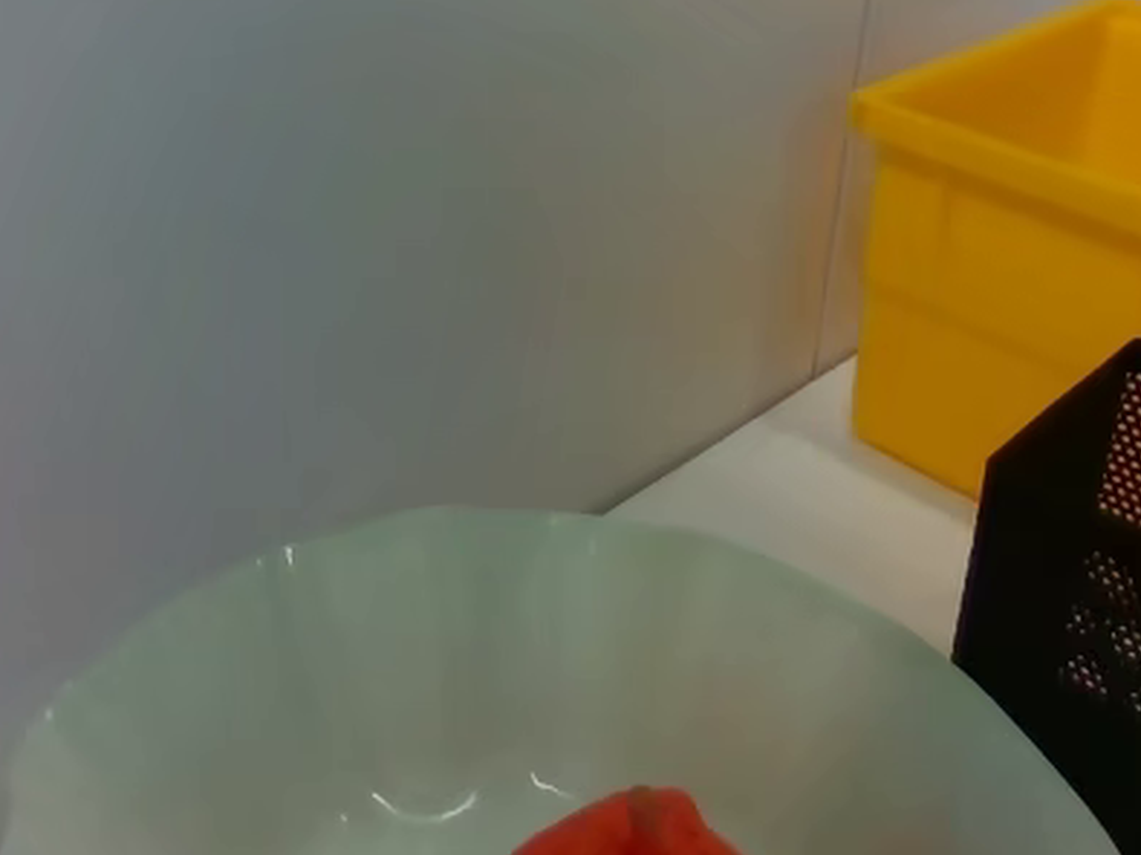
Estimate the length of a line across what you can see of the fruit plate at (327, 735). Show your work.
Real size ≈ 19.9 cm
Edges: (41, 716), (1003, 716)
Size in the image = 1003 - 41 = 962 px
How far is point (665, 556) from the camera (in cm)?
41.7
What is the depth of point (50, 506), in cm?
37.1
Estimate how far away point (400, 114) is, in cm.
40.4
